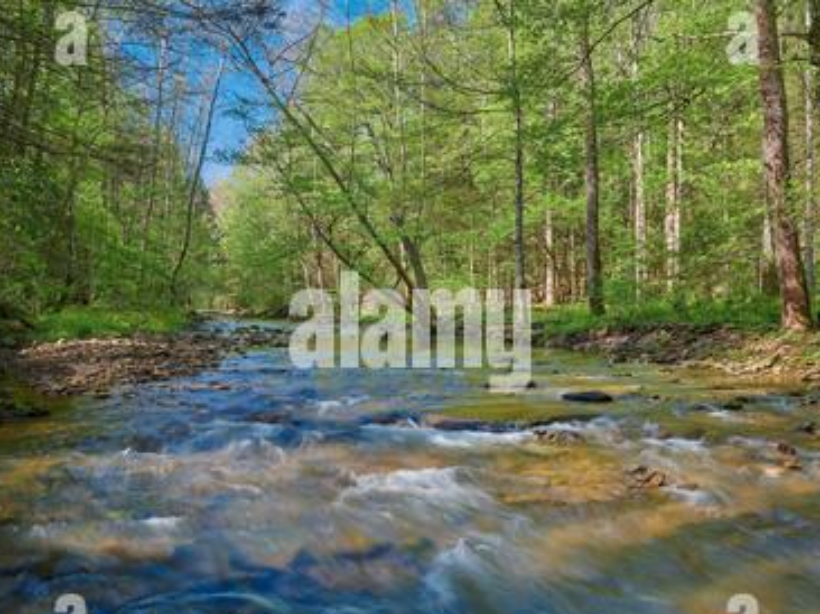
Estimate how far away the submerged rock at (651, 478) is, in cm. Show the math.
Endpoints: (628, 476), (669, 479)
Real size ≈ 30.6 cm
Size in the image = √((669 − 628)² + (479 − 476)²) = 41 px
Focal length ≈ 700 px
Depth = focal length × real size / size in the image = 700 × 30.6 / 41 = 522.4 cm
